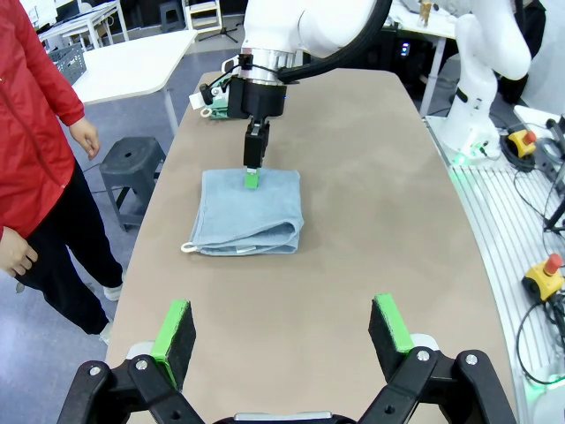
Looking at the surface at column 490, row 331 and the surface at column 503, row 265, the one further back is the surface at column 503, row 265.
The distance between the lens and the surface at column 372, row 259 is 48.7 centimetres.
Between the surface at column 405, row 247 and the surface at column 554, row 226, the one more in the foreground is the surface at column 405, row 247.
The actual distance between the surface at column 503, row 265 and the surface at column 372, row 259 is close to 40.0 centimetres.
The estimated distance from the surface at column 490, row 331 to the surface at column 493, row 48 is 60.9 centimetres.
From where the picture was taken, the surface at column 542, row 304 is about 53.7 centimetres away.
The direct distance between the surface at column 542, row 304 and the surface at column 405, row 247 works out to 42.2 centimetres.
